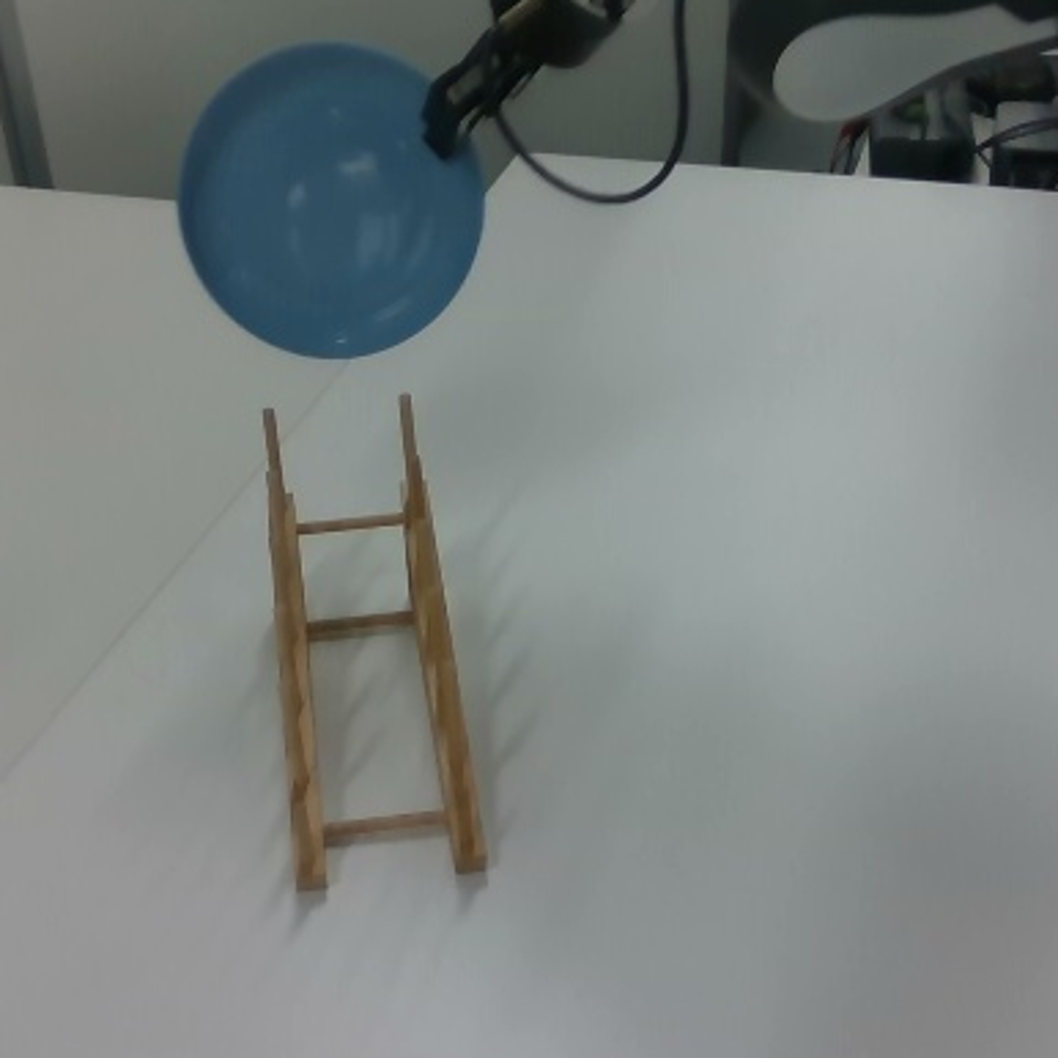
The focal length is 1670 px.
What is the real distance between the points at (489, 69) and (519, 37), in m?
0.031
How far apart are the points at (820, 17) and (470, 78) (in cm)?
23.8
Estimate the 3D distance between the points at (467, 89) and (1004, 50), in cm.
30.2
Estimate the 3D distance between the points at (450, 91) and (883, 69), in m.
0.263
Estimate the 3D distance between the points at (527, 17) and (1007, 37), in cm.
26.3
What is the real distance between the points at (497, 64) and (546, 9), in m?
0.053
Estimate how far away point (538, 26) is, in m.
0.937
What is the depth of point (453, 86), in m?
0.971
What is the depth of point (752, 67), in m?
0.840
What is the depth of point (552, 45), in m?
0.945
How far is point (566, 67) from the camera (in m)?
0.964
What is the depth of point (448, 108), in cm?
98.3
